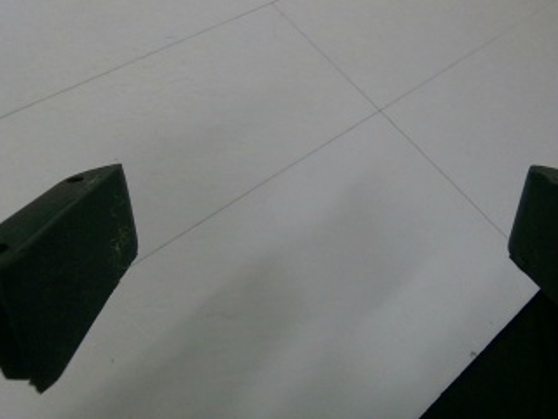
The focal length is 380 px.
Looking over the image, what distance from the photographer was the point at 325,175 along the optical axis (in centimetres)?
17.1

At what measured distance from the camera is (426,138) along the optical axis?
0.602 feet

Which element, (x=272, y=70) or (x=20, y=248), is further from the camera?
(x=272, y=70)

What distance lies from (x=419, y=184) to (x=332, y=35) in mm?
99

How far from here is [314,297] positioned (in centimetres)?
14.8

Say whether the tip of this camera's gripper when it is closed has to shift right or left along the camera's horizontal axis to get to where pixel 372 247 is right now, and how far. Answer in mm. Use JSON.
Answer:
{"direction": "right", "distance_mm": 29}

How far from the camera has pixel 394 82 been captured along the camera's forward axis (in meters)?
0.197

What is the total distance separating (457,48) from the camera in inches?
8.31

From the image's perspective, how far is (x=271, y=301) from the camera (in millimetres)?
146

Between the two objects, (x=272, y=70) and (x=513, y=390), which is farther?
(x=272, y=70)

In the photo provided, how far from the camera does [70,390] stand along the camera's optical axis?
13.1cm

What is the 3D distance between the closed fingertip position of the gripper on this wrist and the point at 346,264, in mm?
57

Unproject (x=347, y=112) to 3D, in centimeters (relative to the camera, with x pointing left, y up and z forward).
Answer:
(-3.5, 4.8, 18.7)

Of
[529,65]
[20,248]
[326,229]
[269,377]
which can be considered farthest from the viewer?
[529,65]

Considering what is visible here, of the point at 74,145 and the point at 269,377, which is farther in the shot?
the point at 74,145

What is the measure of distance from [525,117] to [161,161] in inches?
7.32

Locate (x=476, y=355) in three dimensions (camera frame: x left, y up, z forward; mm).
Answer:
(-77, -56, 142)

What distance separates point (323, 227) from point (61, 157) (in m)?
0.117

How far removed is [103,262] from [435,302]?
12.4cm

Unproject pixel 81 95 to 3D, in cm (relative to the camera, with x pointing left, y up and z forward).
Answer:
(9.3, 5.4, 18.2)

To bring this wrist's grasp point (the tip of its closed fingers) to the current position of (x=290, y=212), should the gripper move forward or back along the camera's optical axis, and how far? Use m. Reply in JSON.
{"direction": "forward", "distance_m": 0.055}

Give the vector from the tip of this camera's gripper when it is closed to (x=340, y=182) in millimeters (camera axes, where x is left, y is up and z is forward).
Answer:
(-18, 8, 63)

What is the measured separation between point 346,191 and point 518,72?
13.2 cm

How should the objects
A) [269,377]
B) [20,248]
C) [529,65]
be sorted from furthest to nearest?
[529,65] → [269,377] → [20,248]

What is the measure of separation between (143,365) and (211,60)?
146 millimetres

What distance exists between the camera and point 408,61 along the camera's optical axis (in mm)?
204

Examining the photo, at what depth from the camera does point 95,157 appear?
169mm
